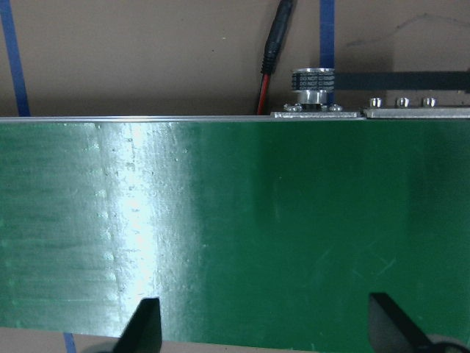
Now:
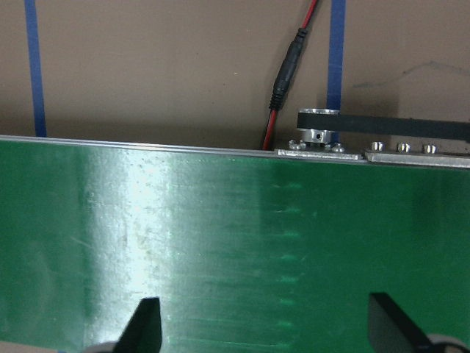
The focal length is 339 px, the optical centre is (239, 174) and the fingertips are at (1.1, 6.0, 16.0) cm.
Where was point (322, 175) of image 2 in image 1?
[321, 136]
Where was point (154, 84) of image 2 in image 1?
[139, 55]
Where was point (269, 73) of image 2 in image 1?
[259, 36]
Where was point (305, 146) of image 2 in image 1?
[302, 108]
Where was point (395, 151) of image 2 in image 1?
[394, 106]
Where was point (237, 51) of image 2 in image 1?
[224, 14]
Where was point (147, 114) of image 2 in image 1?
[134, 87]
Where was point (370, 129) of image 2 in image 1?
[367, 85]
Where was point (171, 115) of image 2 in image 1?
[159, 87]
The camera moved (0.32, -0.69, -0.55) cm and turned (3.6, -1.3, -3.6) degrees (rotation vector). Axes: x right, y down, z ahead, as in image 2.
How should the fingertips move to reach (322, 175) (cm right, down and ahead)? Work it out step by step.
Same point in image 1: (321, 136)
Lens distortion: small
Corrected for the turn = (321, 136) rotated by (-3.6, 1.3, 3.6) degrees = (330, 163)
Parallax in y = 163 - 175 = -12 px
Pixels from centre = 163 - 174 = -11 px
Depth = (focal length * move down - pixels from centre * move ahead) / parallax = (339 * (-0.69) - (-11) * (-0.55)) / (-12) = (-233.91 - 6.05) / (-12) = -239.96 / (-12) = 20.0 cm
Right of the camera = (x - centre x) * depth / focal length = (322 - 239) * 20.0 / 339 = 4.9 cm
Down from the camera = (y - centre y) * depth / focal length = (175 - 174) * 20.0 / 339 = 0.1 cm
From the fingertips = (right, down, depth) - fingertips = (4.9, 0.1, 20.0) - (1.1, 6.0, 16.0) = (3.8, -5.9, 4.0) cm
Between the fingers? no
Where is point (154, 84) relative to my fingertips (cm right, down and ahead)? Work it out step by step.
Same point in image 1: (139, 55)
Lens distortion: small
Corrected for the turn = (139, 55) rotated by (-3.6, 1.3, 3.6) degrees = (156, 73)
Parallax in y = 73 - 84 = -11 px
Pixels from centre = 73 - 174 = -101 px
Depth = (focal length * move down - pixels from centre * move ahead) / parallax = (339 * (-0.69) - (-101) * (-0.55)) / (-11) = (-233.91 - 55.55) / (-11) = -289.46 / (-11) = 26.3 cm
Right of the camera = (x - centre x) * depth / focal length = (154 - 239) * 26.3 / 339 = -6.6 cm
Down from the camera = (y - centre y) * depth / focal length = (84 - 174) * 26.3 / 339 = -7.0 cm
From the fingertips = (right, down, depth) - fingertips = (-6.6, -7.0, 26.3) - (1.1, 6.0, 16.0) = (-7.7, -13.0, 10.3) cm
Between the fingers? no
